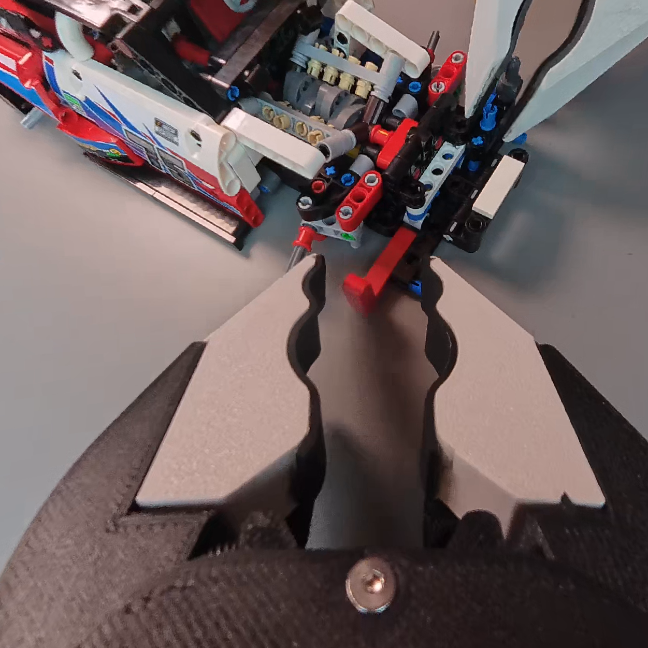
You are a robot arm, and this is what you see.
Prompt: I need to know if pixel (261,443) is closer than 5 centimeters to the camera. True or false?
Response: false

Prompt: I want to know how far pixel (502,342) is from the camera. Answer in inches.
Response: 3.6 inches

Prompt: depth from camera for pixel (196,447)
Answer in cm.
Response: 7.5 centimeters

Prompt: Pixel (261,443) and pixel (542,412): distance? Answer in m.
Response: 0.051 meters

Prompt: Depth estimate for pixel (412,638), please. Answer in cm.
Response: 4.7 centimeters

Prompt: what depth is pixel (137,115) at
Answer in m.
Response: 0.160 meters

